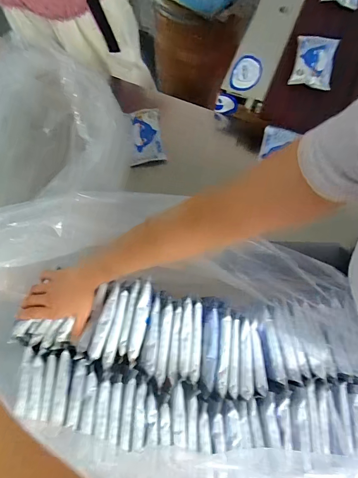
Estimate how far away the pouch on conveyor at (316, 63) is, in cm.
71.2
